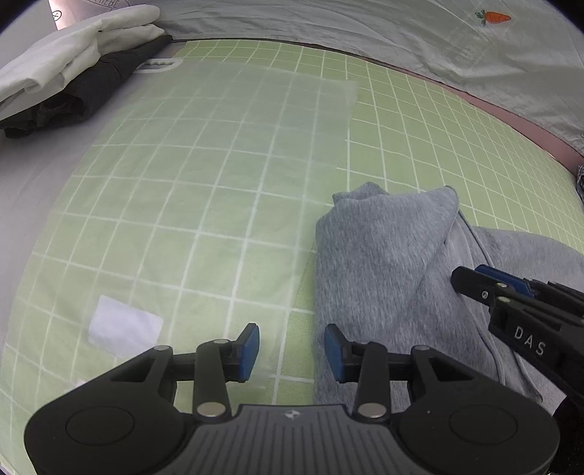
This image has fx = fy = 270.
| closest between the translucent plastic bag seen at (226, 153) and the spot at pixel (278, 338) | The spot at pixel (278, 338) |
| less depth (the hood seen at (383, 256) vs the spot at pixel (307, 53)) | The hood seen at (383, 256) |
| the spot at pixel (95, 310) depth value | 17.0 centimetres |
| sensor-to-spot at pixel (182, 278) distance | 19.1 centimetres |
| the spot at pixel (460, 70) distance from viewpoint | 34.6 centimetres |
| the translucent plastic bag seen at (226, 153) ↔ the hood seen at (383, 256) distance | 17.5 centimetres |
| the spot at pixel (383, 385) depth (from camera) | 7.1 centimetres |
